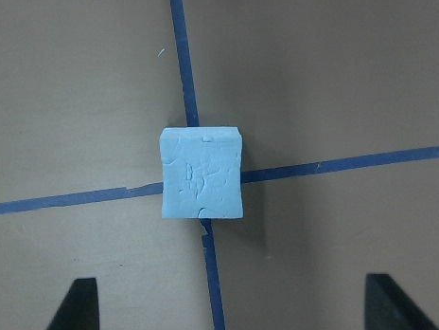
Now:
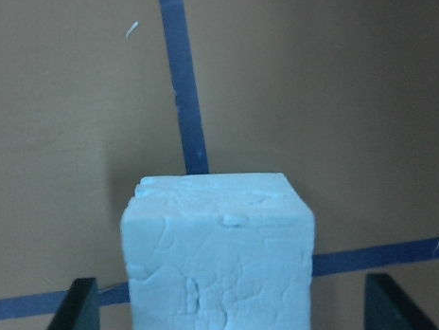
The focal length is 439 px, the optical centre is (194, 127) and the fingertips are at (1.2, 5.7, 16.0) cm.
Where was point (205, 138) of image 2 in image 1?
[197, 108]
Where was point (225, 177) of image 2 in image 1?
[207, 127]
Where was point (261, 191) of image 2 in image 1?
[223, 131]
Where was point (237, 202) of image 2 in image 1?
[210, 134]
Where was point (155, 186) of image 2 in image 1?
[172, 129]
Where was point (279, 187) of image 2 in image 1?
[232, 130]
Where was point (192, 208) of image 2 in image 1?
[190, 135]
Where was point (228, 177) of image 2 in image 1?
[208, 127]
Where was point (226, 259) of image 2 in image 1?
[204, 155]
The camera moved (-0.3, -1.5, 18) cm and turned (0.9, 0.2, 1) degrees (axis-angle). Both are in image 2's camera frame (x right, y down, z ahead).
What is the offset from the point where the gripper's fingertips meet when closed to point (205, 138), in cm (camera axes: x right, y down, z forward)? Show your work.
Same point in image 1: (197, 108)
Lens distortion: small
With the camera's turn undone = (197, 108) rotated by (-0.9, -0.2, -1) degrees = (195, 115)
Disparity in y = 115 − 138 = -23 px
Pixels from centre = 115 − 127 = -12 px
Depth = (focal length × move down − pixels from centre × move ahead) ÷ disparity = (439 × (-1.5) − (-12) × 18) ÷ (-23) = (-658.5 − (-216)) ÷ (-23) = -442.5 ÷ (-23) = 19.2 cm
Right of the camera = (x − centre x) × depth ÷ focal length = (205 − 194) × 19.2 ÷ 439 = 0.5 cm
Down from the camera = (y − centre y) × depth ÷ focal length = (138 − 127) × 19.2 ÷ 439 = 0.5 cm
From the fingertips = (right, down, depth) − fingertips = (0.5, 0.5, 19.2) − (1.2, 5.7, 16.0) = (-0.7, -5.2, 3.2) cm
Would closing now pinch that exact spot? no
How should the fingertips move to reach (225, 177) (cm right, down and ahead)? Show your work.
Same point in image 1: (207, 127)
Lens distortion: small
With the camera's turn undone = (207, 127) rotated by (-0.9, -0.2, -1) degrees = (206, 134)
Disparity in y = 134 − 177 = -43 px
Pixels from centre = 134 − 127 = 7 px
Depth = (focal length × move down − pixels from centre × move ahead) ÷ disparity = (439 × (-1.5) − 7 × 18) ÷ (-43) = (-658.5 − 126) ÷ (-43) = -784.5 ÷ (-43) = 18.2 cm
Right of the camera = (x − centre x) × depth ÷ focal length = (225 − 194) × 18.2 ÷ 439 = 1.3 cm
Down from the camera = (y − centre y) × depth ÷ focal length = (177 − 127) × 18.2 ÷ 439 = 2.1 cm
From the fingertips = (right, down, depth) − fingertips = (1.3, 2.1, 18.2) − (1.2, 5.7, 16.0) = (0.1, -3.6, 2.2) cm
Would closing now pinch that exact spot? no
